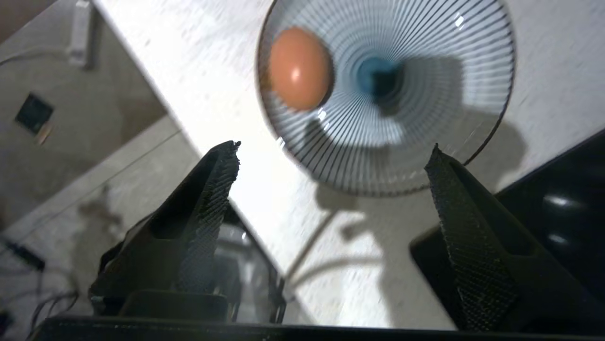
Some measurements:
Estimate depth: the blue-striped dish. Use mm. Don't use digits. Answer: two hundred eighteen millimetres
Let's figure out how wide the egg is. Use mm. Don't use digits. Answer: forty millimetres
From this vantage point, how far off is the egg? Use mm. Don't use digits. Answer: one hundred ninety millimetres
